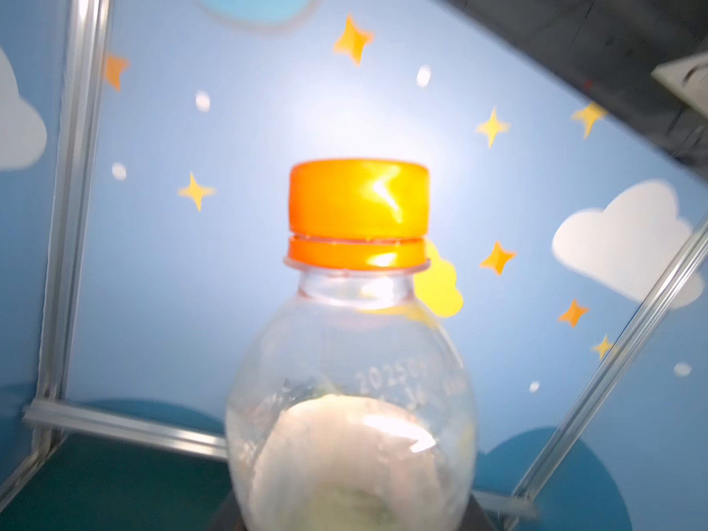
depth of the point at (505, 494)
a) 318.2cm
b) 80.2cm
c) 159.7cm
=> b
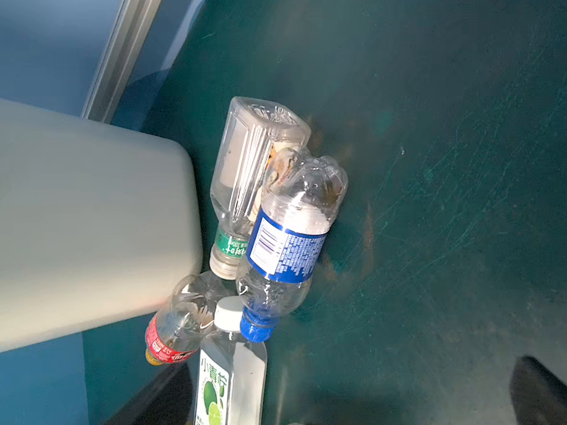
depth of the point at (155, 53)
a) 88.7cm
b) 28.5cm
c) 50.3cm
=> c
